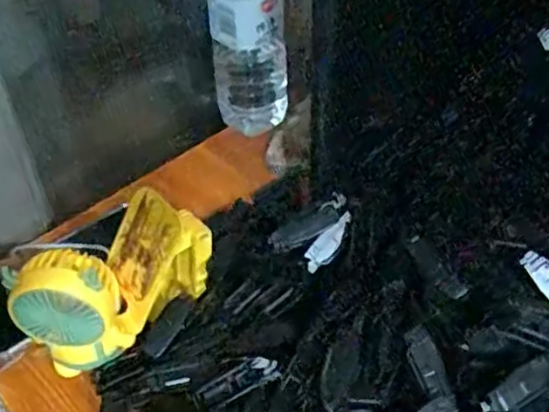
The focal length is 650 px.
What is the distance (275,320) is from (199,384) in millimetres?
64

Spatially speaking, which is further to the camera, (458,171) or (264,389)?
(458,171)

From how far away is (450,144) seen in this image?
486mm

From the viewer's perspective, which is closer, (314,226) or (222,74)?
(314,226)

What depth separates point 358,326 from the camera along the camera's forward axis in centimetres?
41.2

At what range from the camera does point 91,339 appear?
42.7cm

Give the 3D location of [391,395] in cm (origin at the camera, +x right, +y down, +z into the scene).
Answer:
(6.9, 11.2, 39.1)

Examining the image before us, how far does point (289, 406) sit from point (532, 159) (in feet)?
0.848

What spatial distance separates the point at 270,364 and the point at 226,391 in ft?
0.107

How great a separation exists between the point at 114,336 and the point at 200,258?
0.080 m

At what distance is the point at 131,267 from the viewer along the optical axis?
0.452 meters

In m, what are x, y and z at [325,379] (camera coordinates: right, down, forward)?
(0.031, 0.106, 0.403)

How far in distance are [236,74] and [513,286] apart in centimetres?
34.9

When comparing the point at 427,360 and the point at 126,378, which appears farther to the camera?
the point at 126,378

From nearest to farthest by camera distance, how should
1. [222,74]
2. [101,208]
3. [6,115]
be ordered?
[101,208] → [222,74] → [6,115]

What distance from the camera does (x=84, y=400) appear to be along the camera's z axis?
44.8 cm

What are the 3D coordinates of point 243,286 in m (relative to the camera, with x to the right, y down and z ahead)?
(-0.022, 0.056, 0.455)

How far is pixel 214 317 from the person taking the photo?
452mm

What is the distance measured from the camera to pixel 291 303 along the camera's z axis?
1.427ft

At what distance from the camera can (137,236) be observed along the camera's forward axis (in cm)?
45.2

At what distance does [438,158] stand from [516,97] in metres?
0.070

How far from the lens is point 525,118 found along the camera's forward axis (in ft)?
1.595

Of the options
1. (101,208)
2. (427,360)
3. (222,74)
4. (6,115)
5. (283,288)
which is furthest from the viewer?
(6,115)
